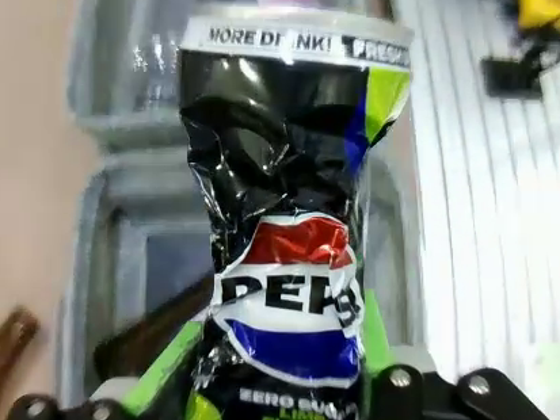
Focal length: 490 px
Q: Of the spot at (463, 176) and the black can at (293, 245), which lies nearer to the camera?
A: I'd say the black can at (293, 245).
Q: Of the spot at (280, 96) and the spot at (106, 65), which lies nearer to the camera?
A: I'd say the spot at (280, 96).
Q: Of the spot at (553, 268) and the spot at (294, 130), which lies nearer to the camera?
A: I'd say the spot at (294, 130).
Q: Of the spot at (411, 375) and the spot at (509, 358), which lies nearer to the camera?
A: I'd say the spot at (411, 375).
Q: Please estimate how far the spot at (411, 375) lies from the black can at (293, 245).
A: roughly 4.1 centimeters
